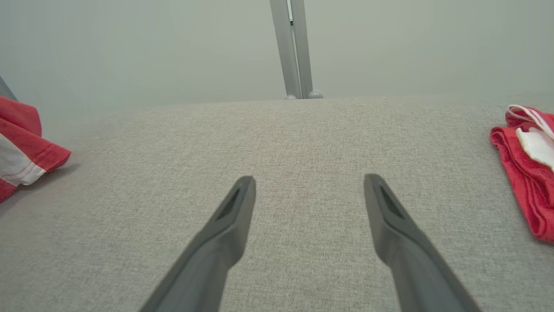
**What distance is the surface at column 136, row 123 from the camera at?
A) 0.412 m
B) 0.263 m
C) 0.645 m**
A)

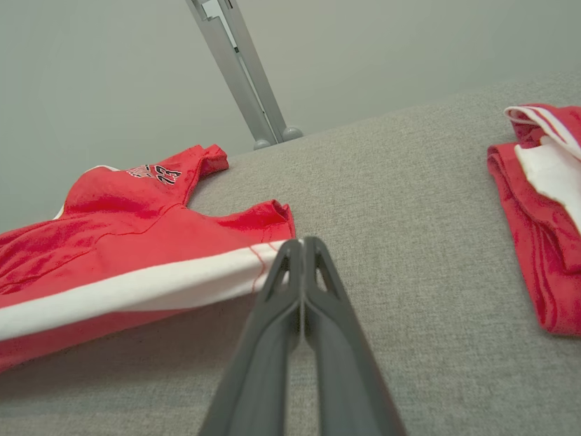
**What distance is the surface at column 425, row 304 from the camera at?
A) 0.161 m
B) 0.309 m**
A)

